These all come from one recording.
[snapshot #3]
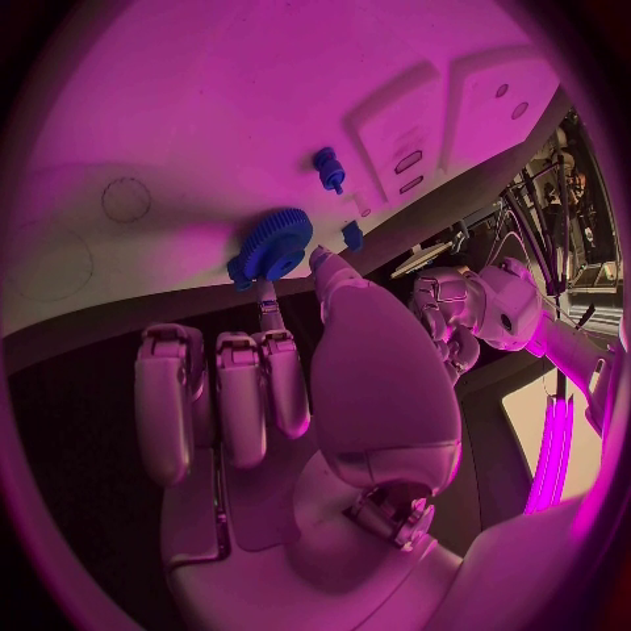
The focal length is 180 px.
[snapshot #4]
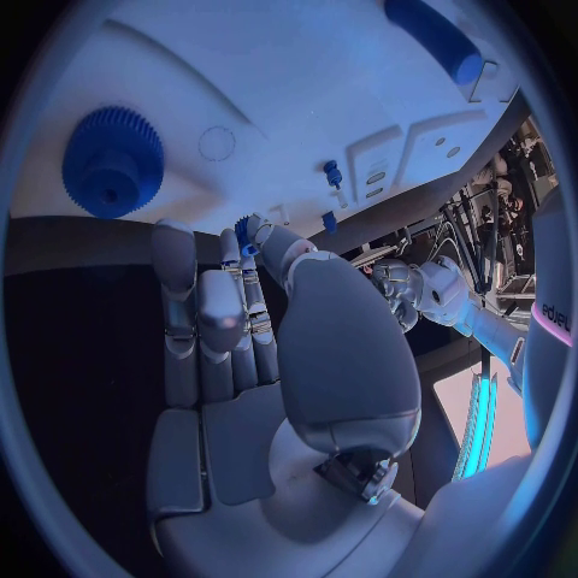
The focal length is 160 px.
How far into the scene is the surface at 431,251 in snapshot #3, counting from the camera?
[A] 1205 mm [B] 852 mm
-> A
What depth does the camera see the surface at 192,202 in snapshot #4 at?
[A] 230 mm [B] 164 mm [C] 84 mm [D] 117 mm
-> D
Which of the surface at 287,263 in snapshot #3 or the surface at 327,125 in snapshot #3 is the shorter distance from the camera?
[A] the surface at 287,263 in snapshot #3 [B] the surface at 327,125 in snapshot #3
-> B
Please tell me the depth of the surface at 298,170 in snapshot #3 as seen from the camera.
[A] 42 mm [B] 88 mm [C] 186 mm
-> B
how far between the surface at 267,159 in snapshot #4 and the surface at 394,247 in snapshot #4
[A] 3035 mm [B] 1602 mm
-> B
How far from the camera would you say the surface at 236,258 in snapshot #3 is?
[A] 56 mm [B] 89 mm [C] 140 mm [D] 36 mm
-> C
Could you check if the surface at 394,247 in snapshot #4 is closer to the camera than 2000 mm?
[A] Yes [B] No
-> A
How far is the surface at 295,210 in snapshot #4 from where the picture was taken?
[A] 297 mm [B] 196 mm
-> B
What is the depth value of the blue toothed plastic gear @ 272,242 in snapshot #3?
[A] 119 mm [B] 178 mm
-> A
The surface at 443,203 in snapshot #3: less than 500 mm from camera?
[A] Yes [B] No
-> A
